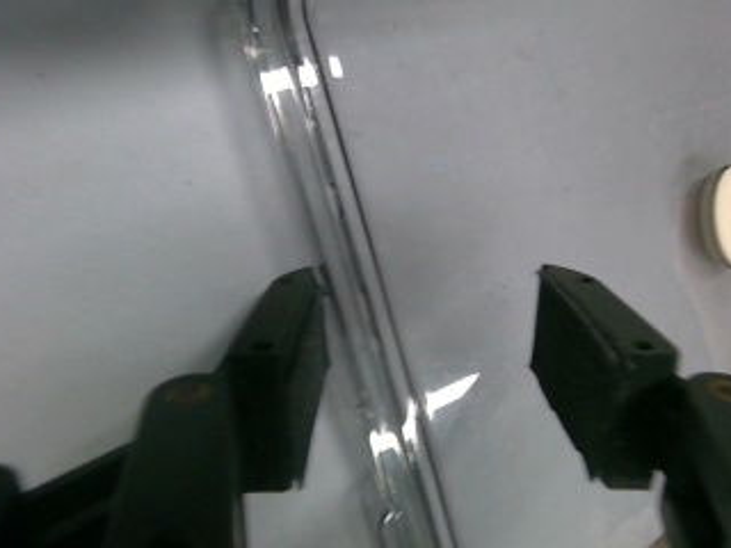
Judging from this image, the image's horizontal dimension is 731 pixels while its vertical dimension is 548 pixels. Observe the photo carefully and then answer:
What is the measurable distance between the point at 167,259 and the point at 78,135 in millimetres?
26

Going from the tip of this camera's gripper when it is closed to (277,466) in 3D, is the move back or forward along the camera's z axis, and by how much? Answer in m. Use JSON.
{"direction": "back", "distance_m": 0.039}

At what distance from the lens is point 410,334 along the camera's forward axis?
0.377 feet

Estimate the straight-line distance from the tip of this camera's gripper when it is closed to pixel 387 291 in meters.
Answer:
0.010

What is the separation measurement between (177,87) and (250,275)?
38 mm

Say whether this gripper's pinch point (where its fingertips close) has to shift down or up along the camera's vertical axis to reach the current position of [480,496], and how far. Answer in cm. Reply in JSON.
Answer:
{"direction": "down", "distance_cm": 4.8}

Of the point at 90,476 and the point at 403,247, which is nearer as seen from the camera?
the point at 90,476

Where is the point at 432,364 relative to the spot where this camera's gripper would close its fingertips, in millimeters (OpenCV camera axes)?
(2, 14, 4)

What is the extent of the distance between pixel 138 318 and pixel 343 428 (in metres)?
0.047

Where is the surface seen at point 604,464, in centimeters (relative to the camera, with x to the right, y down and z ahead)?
(3.4, 2.7, 6.8)

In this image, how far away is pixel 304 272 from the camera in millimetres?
100

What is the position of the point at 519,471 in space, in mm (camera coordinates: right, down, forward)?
(40, 52, 128)

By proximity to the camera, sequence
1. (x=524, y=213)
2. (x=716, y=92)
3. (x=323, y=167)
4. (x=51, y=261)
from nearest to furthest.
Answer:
(x=51, y=261) → (x=323, y=167) → (x=524, y=213) → (x=716, y=92)

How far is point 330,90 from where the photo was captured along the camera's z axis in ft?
0.357

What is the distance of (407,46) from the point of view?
0.118 metres

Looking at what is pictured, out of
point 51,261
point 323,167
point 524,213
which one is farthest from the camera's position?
point 524,213

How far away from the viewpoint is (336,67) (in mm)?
110

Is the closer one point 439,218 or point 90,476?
point 90,476

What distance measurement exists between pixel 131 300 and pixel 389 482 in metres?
0.067

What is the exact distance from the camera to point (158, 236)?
9.3 centimetres

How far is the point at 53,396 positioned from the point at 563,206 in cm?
12.8

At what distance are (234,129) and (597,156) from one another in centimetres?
10.7

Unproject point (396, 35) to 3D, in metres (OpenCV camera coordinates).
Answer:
(0.007, -0.056, 0.116)

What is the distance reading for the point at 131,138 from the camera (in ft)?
0.300

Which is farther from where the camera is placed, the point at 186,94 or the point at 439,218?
the point at 439,218

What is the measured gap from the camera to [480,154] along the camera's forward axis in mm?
127

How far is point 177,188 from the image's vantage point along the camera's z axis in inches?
3.72
